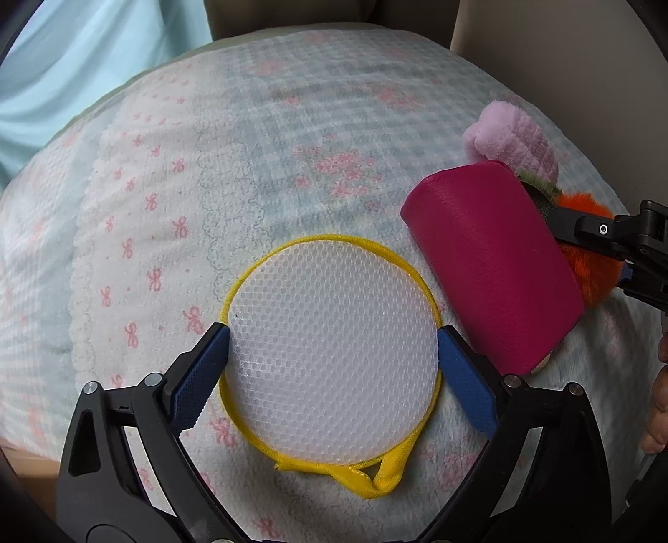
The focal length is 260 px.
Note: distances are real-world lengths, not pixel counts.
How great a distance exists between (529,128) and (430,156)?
0.077 m

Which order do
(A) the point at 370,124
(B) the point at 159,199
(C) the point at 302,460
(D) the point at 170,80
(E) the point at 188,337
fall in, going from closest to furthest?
(C) the point at 302,460 → (E) the point at 188,337 → (B) the point at 159,199 → (A) the point at 370,124 → (D) the point at 170,80

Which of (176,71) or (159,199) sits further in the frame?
(176,71)

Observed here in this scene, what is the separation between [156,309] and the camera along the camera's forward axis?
0.394ft

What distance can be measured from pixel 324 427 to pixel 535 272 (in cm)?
10.9

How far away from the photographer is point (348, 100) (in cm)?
19.7

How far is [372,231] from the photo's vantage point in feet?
0.456

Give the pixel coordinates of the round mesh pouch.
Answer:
(332, 364)

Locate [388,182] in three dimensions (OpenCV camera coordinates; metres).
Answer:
(0.034, -0.045, 0.154)

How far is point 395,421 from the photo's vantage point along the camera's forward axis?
0.292 feet

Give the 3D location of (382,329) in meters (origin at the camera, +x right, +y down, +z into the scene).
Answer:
(0.020, 0.031, 0.104)

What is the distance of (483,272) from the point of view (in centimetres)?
9.3

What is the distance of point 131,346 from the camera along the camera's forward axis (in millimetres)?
110

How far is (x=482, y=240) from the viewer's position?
3.70 inches

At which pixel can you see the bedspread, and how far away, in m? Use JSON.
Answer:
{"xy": [251, 167], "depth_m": 0.161}

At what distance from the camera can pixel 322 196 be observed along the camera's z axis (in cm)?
15.0

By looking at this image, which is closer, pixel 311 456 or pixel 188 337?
pixel 311 456

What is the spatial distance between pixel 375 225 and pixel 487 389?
0.333ft

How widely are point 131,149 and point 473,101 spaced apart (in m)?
0.359
